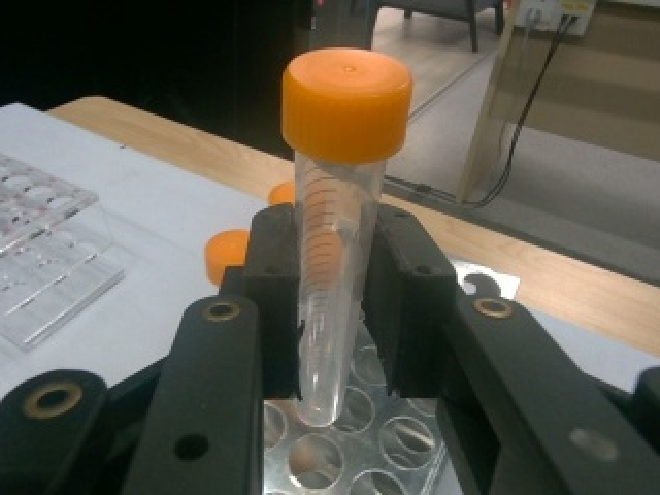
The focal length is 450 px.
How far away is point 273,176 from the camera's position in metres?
0.473

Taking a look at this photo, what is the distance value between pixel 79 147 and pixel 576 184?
6.041 feet

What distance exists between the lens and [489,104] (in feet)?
4.621

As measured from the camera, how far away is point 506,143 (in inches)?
67.87

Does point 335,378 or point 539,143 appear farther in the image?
point 539,143

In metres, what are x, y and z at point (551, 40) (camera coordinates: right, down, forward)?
(0.582, -0.546, 1.217)

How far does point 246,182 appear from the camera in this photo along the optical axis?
0.460 m

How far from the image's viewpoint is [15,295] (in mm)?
253

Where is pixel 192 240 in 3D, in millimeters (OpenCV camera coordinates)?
(-110, -6, 353)

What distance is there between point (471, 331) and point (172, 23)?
4.925ft

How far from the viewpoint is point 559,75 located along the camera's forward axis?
49.33 inches

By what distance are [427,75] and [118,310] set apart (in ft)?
9.039

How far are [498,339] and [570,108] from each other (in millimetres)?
1427

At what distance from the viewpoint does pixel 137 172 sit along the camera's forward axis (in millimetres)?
424

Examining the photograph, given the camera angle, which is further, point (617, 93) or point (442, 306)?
point (617, 93)

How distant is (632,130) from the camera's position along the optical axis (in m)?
1.234

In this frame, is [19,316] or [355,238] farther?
[19,316]

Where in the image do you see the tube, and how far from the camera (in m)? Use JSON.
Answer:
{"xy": [331, 279], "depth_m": 0.086}
